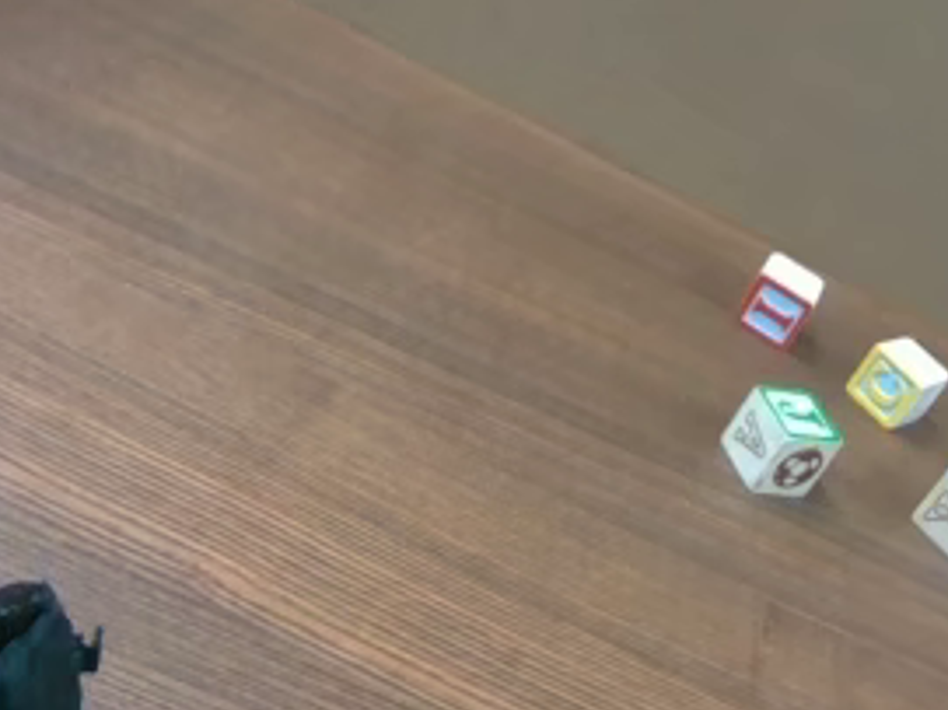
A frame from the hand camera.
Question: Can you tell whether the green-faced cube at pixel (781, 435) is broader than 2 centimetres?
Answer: Yes

